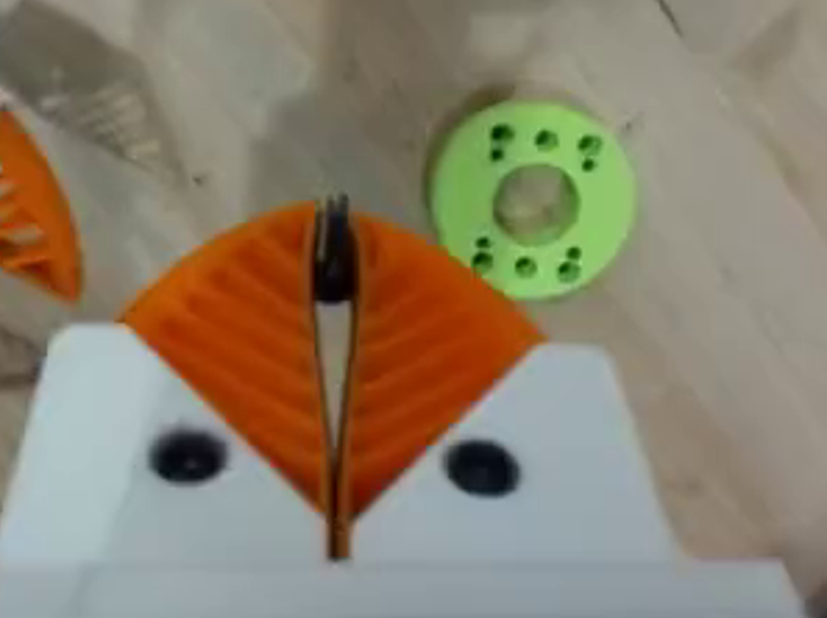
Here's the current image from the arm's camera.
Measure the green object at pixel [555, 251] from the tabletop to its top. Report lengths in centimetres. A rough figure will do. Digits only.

2

